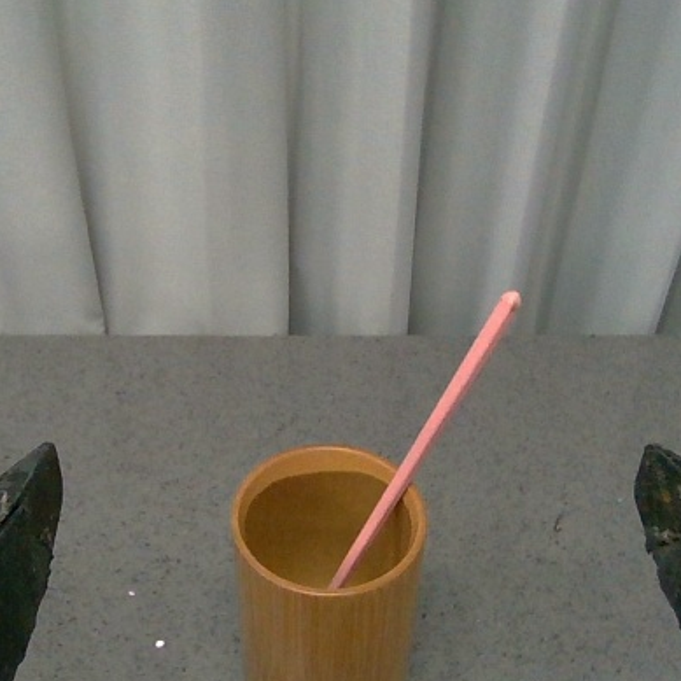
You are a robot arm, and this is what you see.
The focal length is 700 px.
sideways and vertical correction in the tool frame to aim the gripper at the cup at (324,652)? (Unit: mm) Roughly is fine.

right by 11 / down by 190

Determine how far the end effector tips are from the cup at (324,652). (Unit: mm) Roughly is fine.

213

